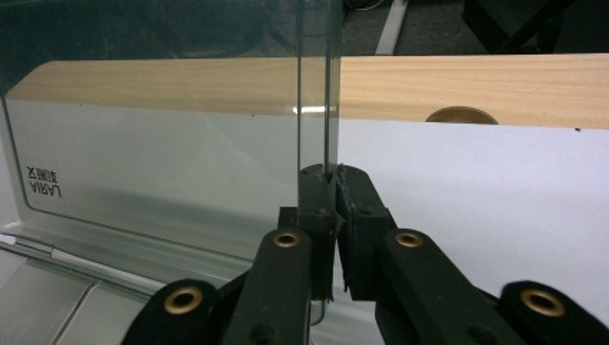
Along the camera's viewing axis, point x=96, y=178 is 7in out.
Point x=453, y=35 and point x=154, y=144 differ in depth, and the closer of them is point x=154, y=144.
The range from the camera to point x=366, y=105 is 10in.
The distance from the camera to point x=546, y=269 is 5in.
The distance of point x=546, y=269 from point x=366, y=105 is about 6in.
